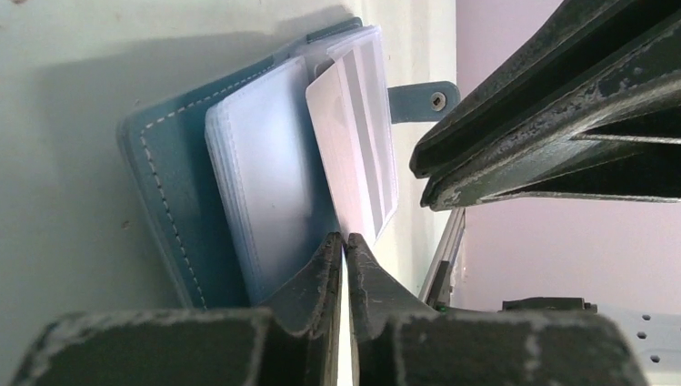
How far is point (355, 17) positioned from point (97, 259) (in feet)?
0.54

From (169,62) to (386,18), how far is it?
0.18 meters

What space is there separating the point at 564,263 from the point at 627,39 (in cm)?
66.0

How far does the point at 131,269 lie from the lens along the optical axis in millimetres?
89

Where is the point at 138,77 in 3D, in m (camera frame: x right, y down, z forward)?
(-0.046, -0.026, 0.089)

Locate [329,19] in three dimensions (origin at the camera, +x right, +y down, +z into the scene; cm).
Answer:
(-0.5, -7.7, 17.5)

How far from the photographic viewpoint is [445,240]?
50.7 cm

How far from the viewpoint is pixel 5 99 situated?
6.6cm

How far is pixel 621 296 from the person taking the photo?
2.055 ft

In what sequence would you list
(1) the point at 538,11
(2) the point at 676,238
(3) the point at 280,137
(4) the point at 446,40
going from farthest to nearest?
1. (2) the point at 676,238
2. (1) the point at 538,11
3. (4) the point at 446,40
4. (3) the point at 280,137

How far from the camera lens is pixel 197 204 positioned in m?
0.10

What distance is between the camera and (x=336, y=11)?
181 millimetres

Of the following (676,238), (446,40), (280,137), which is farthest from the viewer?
(676,238)

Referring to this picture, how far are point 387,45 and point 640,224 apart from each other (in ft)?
1.82

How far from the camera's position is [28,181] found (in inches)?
2.75

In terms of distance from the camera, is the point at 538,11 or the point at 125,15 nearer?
the point at 125,15

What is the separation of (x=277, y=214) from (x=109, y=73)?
0.06m

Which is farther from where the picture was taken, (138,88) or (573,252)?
(573,252)

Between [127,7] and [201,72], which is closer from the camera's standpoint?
[127,7]

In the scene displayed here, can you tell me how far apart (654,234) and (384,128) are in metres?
0.60

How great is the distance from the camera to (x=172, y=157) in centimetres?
9.1

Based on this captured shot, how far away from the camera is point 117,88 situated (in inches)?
3.33

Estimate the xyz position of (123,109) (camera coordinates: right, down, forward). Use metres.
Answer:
(-0.047, -0.018, 0.086)
